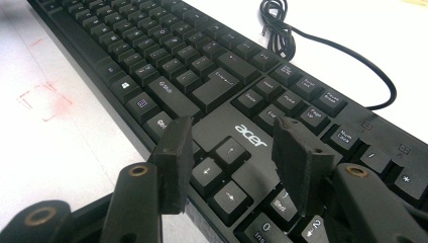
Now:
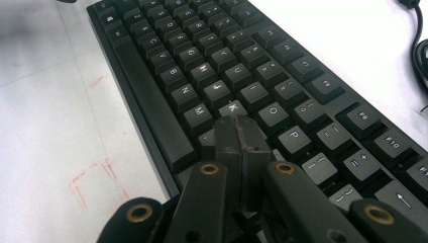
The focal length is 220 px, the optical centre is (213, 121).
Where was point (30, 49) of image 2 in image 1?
out of view
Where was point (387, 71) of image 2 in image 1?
[247, 18]
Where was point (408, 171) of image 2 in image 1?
[239, 47]
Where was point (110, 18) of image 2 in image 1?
out of view
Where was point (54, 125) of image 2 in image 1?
out of view
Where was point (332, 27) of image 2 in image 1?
out of view
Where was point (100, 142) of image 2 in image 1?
[42, 73]
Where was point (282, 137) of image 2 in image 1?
[168, 42]
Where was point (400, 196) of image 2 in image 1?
[233, 57]
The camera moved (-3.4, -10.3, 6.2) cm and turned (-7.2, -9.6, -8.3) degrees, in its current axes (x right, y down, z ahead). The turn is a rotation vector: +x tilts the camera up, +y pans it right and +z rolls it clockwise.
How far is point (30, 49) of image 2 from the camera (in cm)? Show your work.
Same point in image 1: out of view, so can't triangulate
Depth ≈ 20.3 cm
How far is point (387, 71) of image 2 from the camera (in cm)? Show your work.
Same point in image 1: (247, 18)
Lens distortion: small
Without the rotation = (247, 18) rotated by (7.2, 9.6, 8.3) degrees = (309, -14)
Parallax in y = -14 − 71 = -85 px
Pixels from centre = -14 − 121 = -135 px
Depth = (focal length × move down − pixels from centre × move ahead) ÷ parallax = (220 × (-10.3) − (-135) × 6.2) ÷ (-85) = (-2266 − (-837)) ÷ (-85) = -1429 ÷ (-85) = 16.8 cm
